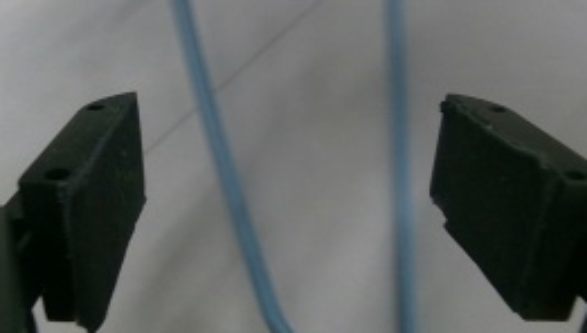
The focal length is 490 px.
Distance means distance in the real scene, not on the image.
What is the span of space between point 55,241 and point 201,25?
111 mm

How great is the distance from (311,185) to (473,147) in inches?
2.50

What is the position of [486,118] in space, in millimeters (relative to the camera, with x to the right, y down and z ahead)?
(38, -10, 100)

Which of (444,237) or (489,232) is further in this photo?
(444,237)

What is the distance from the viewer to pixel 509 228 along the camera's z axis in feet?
0.29

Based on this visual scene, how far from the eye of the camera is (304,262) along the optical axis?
0.15 metres

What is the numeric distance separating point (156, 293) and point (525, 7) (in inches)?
6.62

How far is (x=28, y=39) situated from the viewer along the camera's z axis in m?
0.15

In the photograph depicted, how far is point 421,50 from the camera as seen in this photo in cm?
17.8

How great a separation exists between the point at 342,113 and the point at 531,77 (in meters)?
0.07

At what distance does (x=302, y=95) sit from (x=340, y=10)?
3.7 cm

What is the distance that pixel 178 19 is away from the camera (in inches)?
6.51

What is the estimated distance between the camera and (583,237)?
8.2 centimetres

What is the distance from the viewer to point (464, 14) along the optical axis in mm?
185

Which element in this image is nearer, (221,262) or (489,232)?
(489,232)

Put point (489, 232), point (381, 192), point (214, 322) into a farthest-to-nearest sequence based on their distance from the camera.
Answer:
1. point (381, 192)
2. point (214, 322)
3. point (489, 232)

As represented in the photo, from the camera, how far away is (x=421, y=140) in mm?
167

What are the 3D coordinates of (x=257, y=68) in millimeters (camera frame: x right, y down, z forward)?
(-12, -33, 164)

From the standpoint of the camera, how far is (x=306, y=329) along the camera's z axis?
0.14 m

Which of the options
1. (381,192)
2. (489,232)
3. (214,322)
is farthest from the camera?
(381,192)

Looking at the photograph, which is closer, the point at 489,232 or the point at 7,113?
the point at 489,232

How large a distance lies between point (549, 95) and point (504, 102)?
18 mm

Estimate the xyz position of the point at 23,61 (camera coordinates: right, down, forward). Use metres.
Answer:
(-0.087, -0.034, 0.152)
